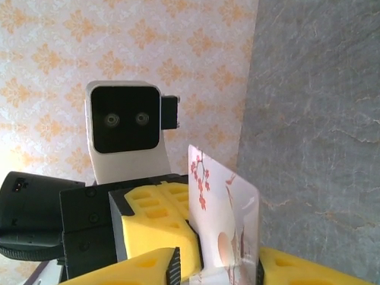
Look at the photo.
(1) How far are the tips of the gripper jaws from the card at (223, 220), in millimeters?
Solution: Looks like 13 mm.
